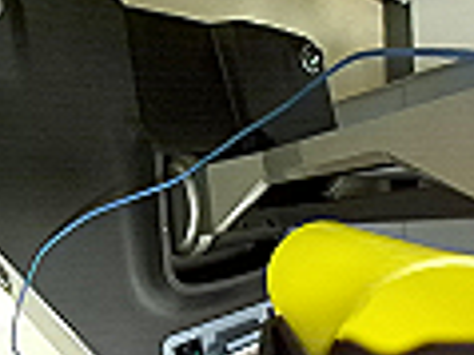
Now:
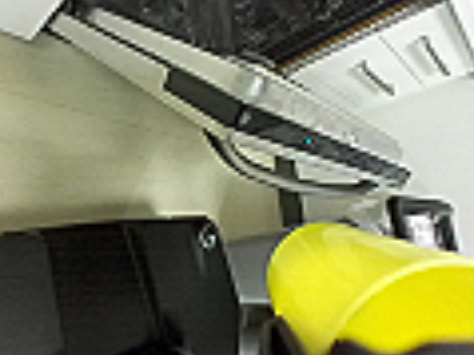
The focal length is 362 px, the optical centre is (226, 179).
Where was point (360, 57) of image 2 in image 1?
out of view
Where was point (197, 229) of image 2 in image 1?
[296, 47]
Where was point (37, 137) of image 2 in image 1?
out of view
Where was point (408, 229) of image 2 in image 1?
out of view
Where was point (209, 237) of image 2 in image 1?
[309, 57]
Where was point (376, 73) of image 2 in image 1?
out of view
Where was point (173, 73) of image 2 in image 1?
out of view
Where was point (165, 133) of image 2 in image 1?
out of view
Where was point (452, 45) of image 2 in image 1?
out of view
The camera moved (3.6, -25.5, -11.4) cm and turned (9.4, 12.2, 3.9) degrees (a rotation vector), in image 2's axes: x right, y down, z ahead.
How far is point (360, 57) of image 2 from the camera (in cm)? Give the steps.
Same point in image 1: out of view, so can't triangulate
Depth by eye ≈ 103.3 cm
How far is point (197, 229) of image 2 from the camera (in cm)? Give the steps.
Same point in image 1: (296, 47)
Lens distortion: small
With the camera's turn undone = (296, 47) rotated by (-9.4, -12.2, -3.9) degrees = (210, 111)
Disparity in y = 111 - 229 = -118 px
Pixels from centre = 111 - 179 = -68 px
Depth = (focal length × move down - pixels from centre × move ahead) / disparity = (362 × (-25.5) - (-68) × (-11.4)) / (-118) = (-9231 - 775.2) / (-118) = -10006.2 / (-118) = 84.8 cm
